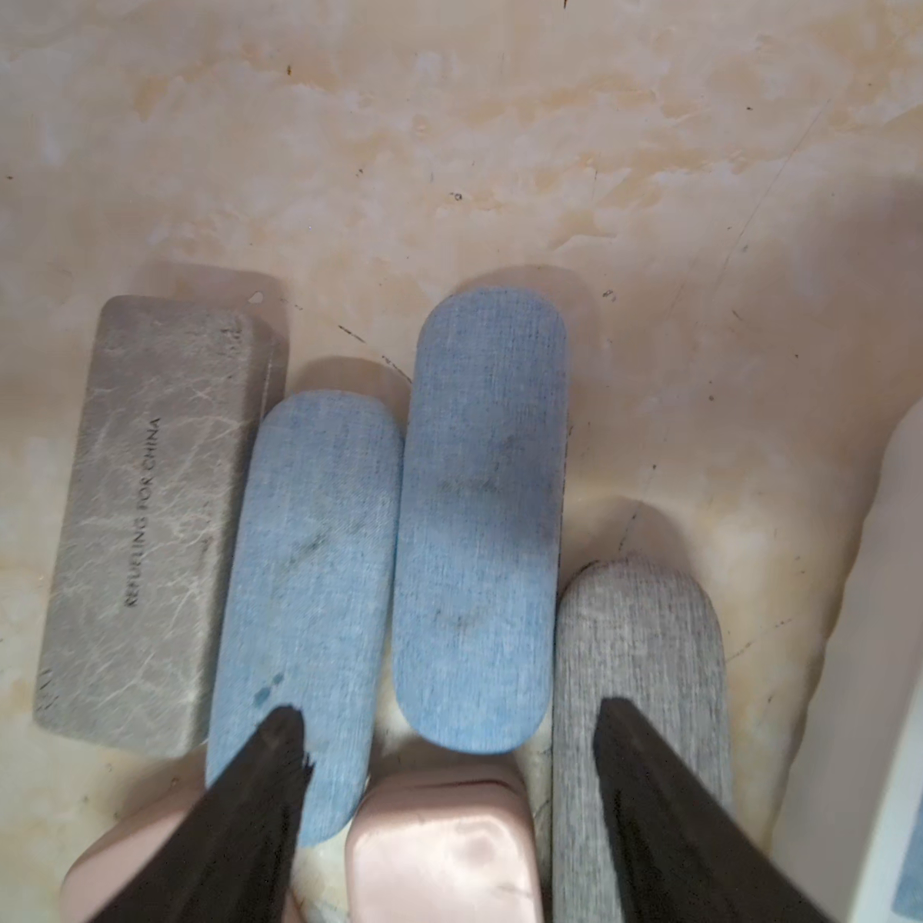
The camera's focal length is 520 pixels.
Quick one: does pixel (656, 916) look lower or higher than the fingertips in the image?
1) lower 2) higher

1) lower

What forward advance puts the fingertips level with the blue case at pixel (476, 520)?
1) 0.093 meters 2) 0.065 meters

1) 0.093 meters

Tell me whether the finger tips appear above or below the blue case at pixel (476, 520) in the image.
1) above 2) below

2) below

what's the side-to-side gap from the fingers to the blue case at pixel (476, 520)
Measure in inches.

Right: 0.4 inches.

